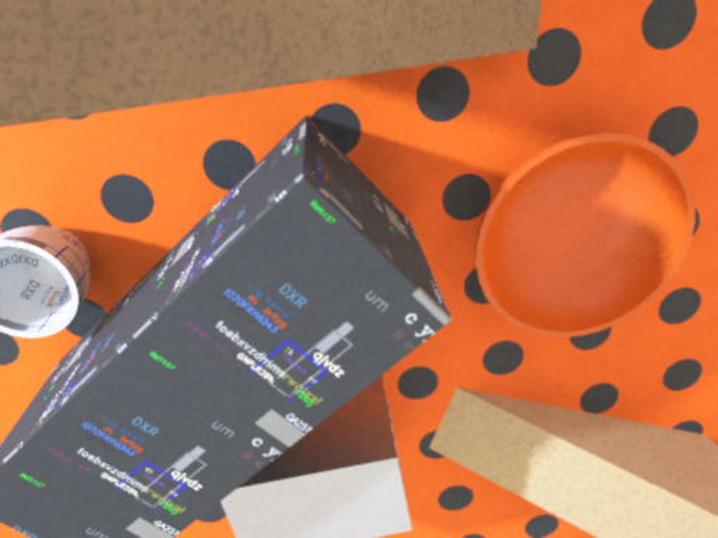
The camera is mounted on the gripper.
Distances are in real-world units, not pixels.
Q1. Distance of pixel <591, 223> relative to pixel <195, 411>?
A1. About 8 in

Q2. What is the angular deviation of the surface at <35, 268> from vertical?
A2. About 90 deg

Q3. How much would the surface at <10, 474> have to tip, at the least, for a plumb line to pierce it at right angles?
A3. About 0 deg

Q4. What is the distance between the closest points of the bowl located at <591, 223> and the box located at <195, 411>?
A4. About 1 in

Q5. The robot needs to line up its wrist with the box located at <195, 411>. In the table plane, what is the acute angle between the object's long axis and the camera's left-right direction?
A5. About 43 deg

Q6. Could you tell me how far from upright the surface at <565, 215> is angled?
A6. About 90 deg

